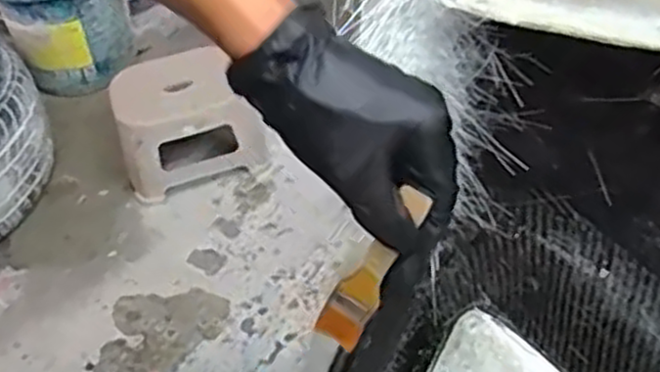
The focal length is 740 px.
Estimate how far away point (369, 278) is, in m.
0.420
